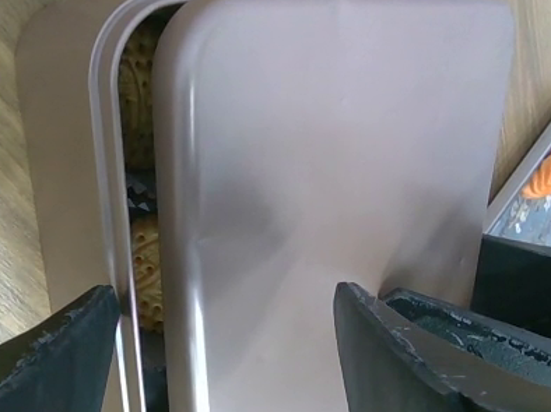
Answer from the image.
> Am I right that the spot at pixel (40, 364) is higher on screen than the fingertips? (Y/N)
N
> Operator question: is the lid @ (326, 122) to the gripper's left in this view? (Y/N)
N
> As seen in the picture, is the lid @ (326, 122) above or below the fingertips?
above
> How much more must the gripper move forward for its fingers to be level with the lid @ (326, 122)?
4.6cm
